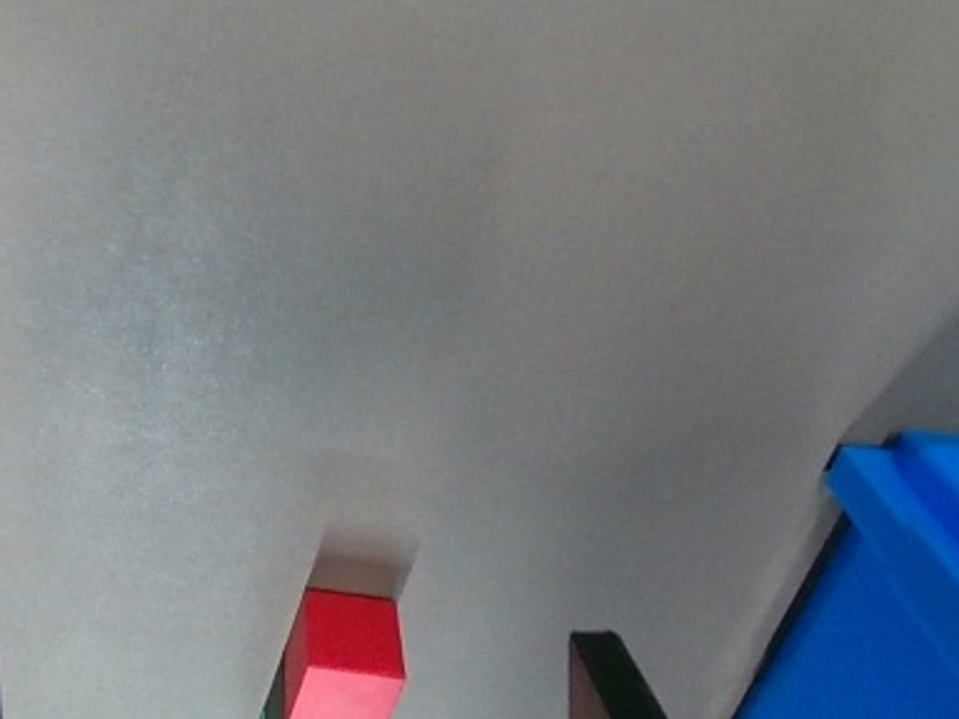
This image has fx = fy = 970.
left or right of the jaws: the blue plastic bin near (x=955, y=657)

right

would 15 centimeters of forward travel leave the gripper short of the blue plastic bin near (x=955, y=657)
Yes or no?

no

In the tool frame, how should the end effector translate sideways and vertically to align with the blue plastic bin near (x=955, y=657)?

19.0 centimeters right, then 5.9 centimeters down

